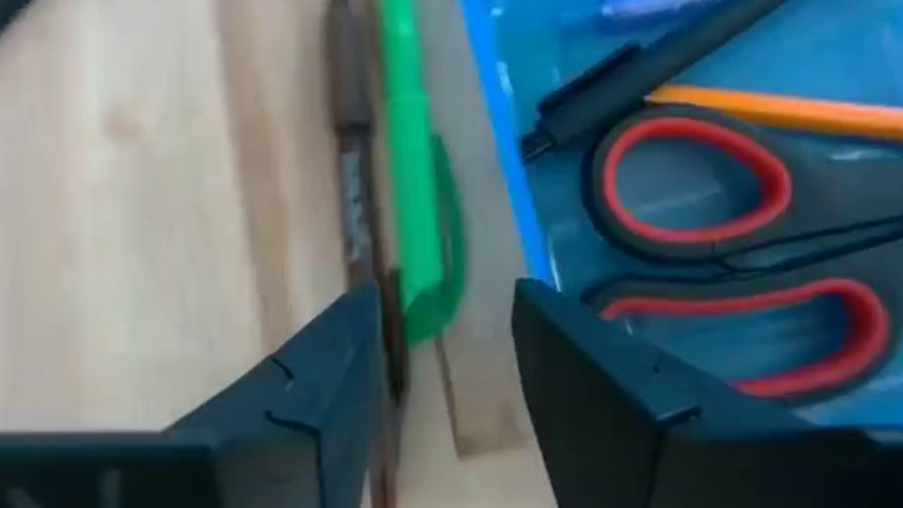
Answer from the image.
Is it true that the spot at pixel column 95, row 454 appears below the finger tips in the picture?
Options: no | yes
yes

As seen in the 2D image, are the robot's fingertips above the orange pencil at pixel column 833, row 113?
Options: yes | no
no

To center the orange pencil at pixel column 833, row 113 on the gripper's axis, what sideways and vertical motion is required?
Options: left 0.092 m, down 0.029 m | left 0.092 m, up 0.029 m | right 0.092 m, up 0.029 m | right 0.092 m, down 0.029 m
right 0.092 m, up 0.029 m

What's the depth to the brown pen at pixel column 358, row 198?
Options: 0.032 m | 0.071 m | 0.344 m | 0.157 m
0.157 m

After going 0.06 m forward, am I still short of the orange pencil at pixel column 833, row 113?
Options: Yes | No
No

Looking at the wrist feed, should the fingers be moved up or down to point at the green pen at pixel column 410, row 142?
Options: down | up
up

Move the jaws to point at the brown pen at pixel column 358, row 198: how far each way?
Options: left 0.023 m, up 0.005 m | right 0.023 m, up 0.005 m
left 0.023 m, up 0.005 m

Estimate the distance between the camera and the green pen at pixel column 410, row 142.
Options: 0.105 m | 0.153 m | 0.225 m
0.153 m

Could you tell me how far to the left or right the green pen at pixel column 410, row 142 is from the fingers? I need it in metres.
Left 0.009 m.

